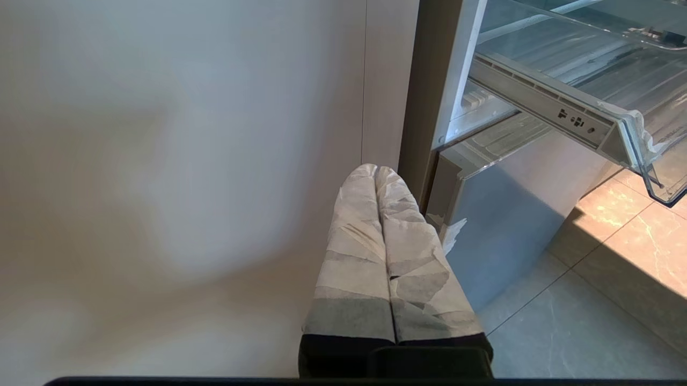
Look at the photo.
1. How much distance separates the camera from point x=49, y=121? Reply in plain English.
I'd estimate 0.236 m.
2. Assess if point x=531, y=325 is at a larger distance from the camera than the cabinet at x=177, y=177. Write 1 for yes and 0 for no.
1
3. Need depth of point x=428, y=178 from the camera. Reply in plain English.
Its depth is about 0.534 m.
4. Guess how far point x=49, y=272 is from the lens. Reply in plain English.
Roughly 0.310 m.
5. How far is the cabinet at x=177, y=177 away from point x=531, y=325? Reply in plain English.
That's roughly 1.187 m.
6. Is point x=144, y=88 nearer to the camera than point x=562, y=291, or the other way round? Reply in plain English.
Point x=144, y=88.
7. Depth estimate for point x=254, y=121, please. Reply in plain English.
Estimated at 0.327 m.
